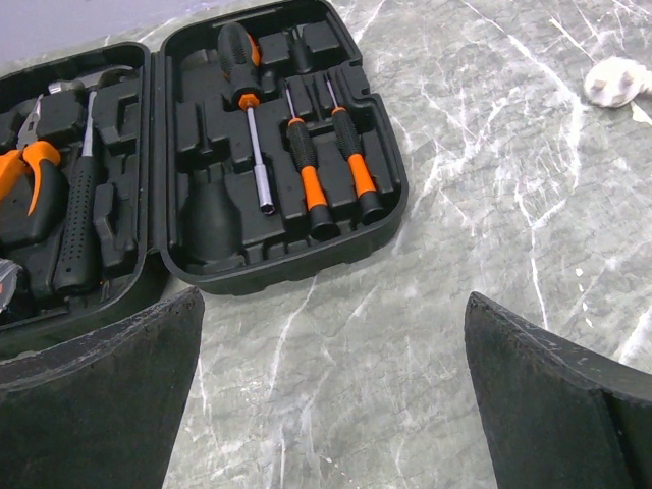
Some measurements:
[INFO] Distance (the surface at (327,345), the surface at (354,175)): 10 cm
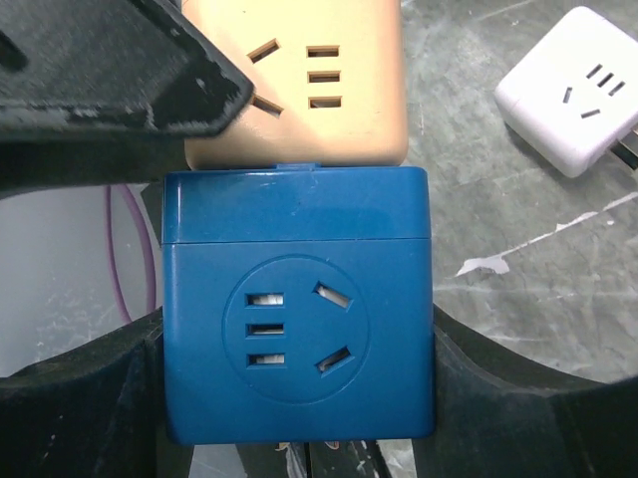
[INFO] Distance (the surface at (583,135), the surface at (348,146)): 15 cm
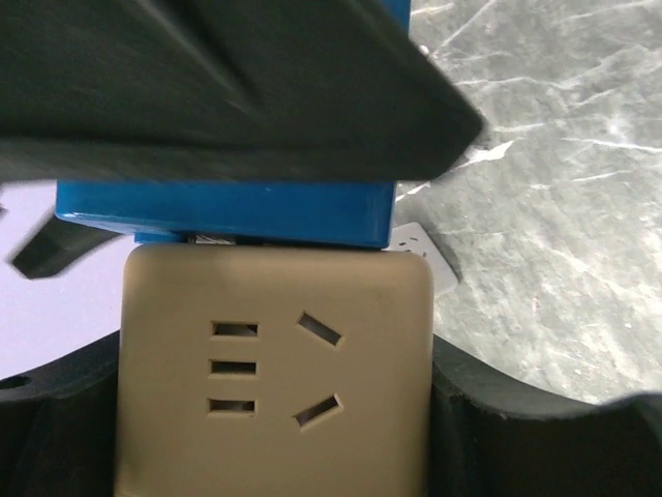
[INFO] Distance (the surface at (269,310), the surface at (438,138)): 4 cm
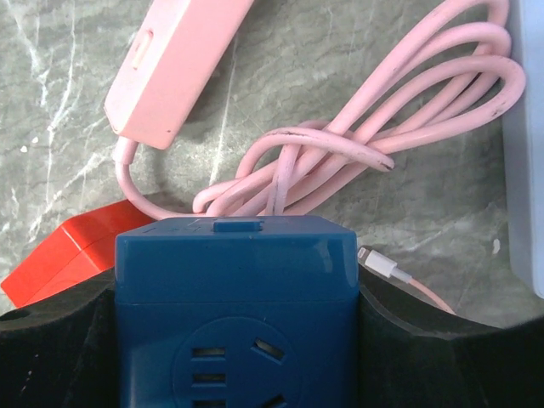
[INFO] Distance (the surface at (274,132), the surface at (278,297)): 9 cm
